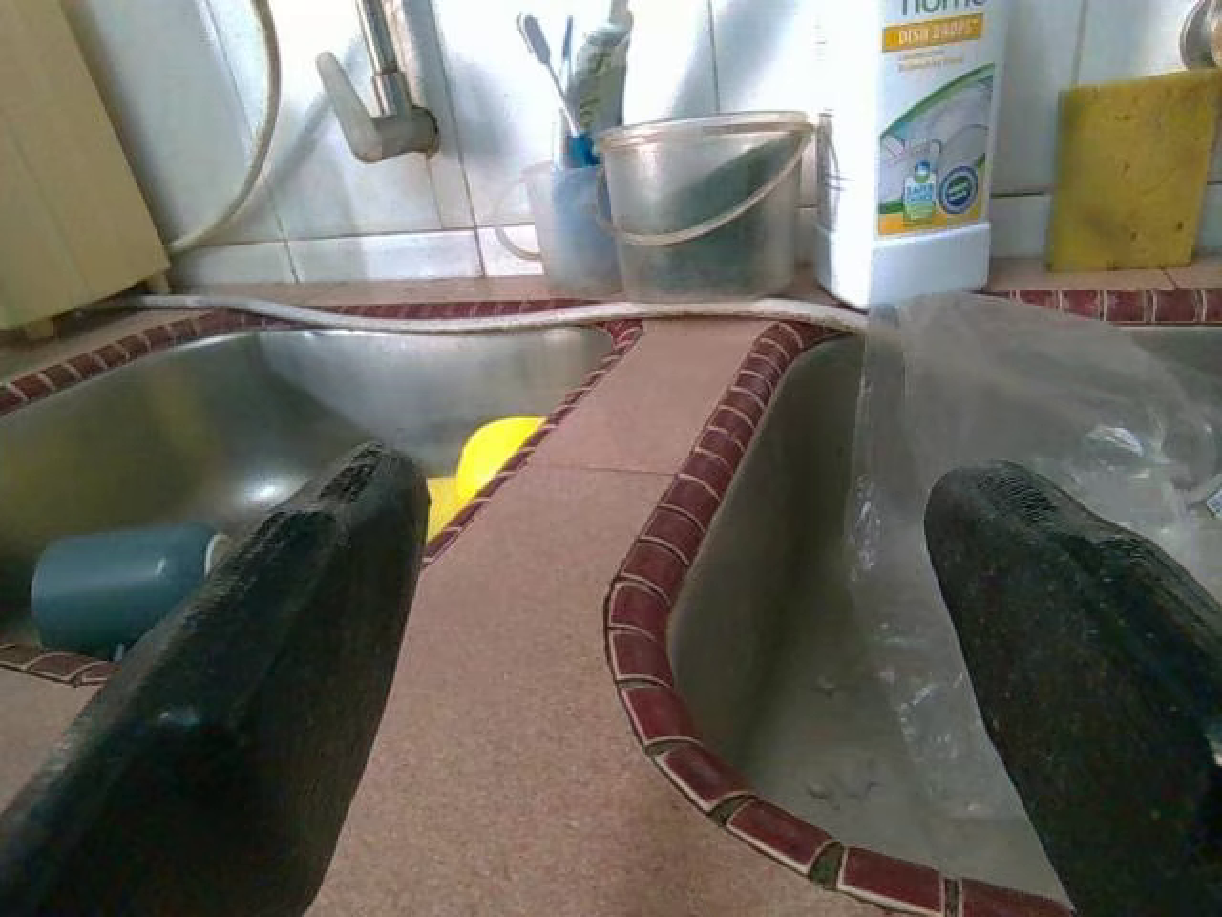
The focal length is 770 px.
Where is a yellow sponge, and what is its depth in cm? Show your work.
Position in the image: (1138, 134)
Opposite edges: (1128, 268), (1142, 79)
Size in the image = sqrt((1142 - 1128)**2 + (268 - 79)**2) = 190 px
Real size ~ 8.8 cm
Depth = focal length * real size / size in the image = 770 * 8.8 / 190 = 35.7 cm
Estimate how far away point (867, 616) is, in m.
0.35
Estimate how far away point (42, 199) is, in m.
0.55
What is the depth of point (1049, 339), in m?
0.35
